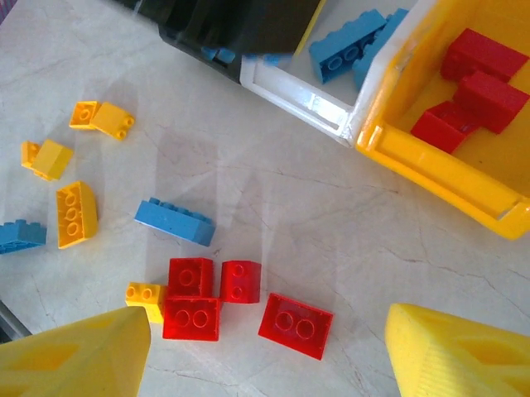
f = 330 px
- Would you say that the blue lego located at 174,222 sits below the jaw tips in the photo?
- no
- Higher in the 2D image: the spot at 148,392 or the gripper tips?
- the gripper tips
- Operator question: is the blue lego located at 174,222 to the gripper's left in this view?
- yes
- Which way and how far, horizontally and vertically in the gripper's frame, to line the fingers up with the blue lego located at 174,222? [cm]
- left: 7.5 cm / down: 6.5 cm
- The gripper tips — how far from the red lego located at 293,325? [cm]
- approx. 15.0 cm
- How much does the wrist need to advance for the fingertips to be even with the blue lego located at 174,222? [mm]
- approx. 169 mm
